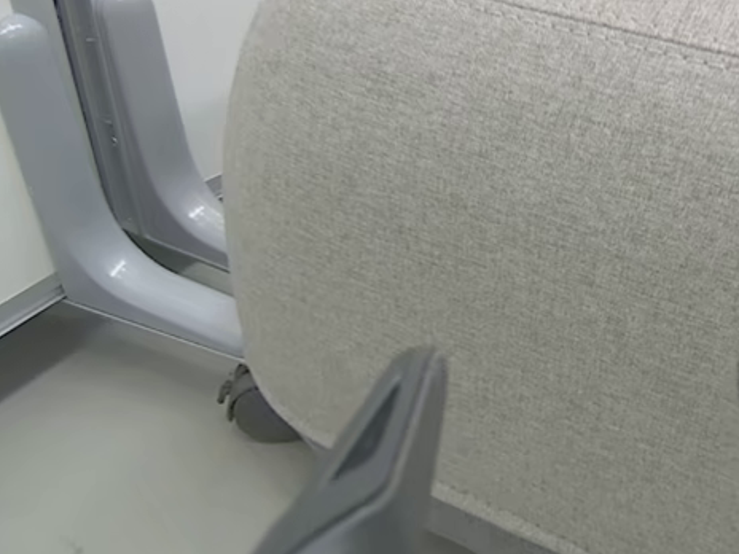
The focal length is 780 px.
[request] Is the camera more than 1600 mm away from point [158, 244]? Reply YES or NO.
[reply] NO
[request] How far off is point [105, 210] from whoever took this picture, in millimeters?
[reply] 600
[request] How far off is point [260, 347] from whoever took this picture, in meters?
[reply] 0.401
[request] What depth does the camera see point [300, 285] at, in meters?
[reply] 0.353
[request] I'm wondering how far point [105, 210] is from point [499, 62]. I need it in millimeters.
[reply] 401
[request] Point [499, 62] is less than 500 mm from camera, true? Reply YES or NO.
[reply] YES
